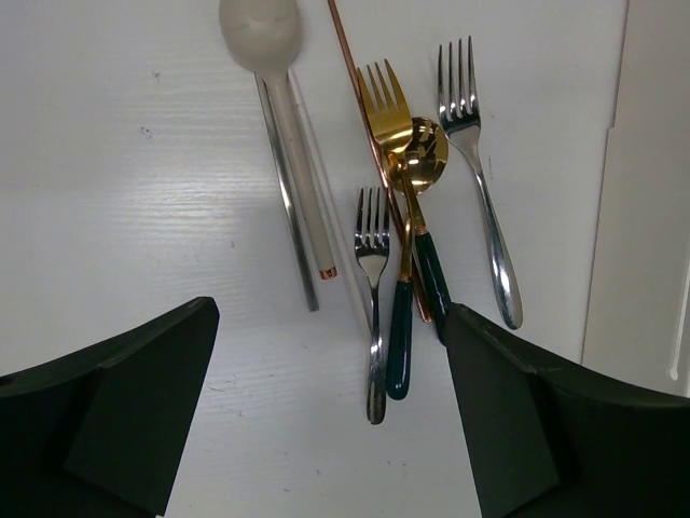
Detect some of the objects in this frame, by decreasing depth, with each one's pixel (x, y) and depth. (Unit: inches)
silver fork: [372, 247], 10.8 in
silver fork: [459, 116], 10.4 in
gold fork: [389, 117], 9.8 in
gold spoon: [426, 157], 9.8 in
white spoon: [264, 37], 8.8 in

